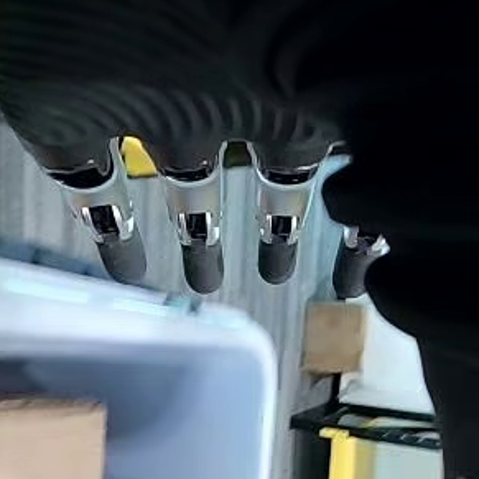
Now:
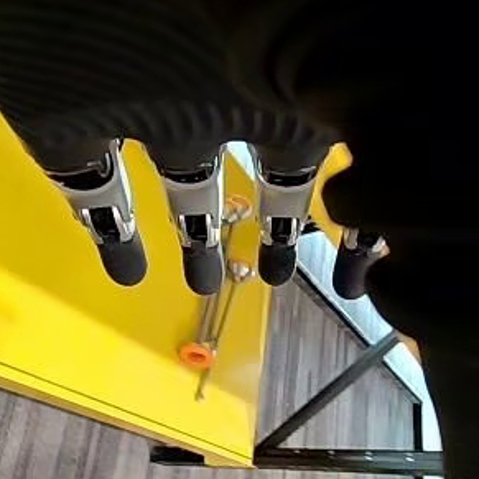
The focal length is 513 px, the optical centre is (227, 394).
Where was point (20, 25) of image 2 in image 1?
on the gripper
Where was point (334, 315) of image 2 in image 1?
hidden
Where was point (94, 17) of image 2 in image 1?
on the gripper
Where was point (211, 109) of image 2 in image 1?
on the gripper
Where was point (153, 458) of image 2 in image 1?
hidden
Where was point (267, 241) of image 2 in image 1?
on the gripper
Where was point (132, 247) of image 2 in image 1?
on the gripper
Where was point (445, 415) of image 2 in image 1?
on the gripper
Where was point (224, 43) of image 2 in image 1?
on the gripper
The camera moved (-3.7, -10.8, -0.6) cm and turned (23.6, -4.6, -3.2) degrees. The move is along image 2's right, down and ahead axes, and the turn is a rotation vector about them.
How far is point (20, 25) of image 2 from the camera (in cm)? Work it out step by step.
In image 1: it moves with the camera, so can't triangulate
Depth ≈ 6.7 cm
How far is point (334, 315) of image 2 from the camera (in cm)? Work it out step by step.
In image 1: hidden, so can't triangulate
Depth ≈ 156.9 cm
